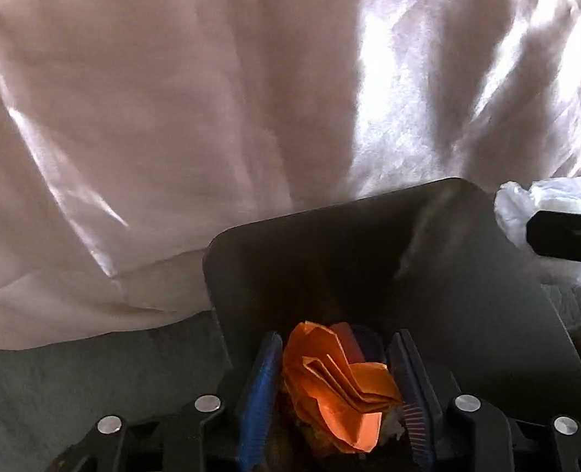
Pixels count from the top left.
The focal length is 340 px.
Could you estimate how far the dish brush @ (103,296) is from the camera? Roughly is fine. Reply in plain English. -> This image doesn't seem to have a dish brush in it.
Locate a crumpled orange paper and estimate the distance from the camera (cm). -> (339,396), 10 cm
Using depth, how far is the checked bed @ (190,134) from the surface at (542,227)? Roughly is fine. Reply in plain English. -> The camera can't see the checked bed from here.
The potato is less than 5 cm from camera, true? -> The camera can't see the potato from here.
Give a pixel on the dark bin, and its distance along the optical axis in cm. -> (394,253), 27 cm
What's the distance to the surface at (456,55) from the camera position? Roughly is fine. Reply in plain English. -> Close to 13 cm.
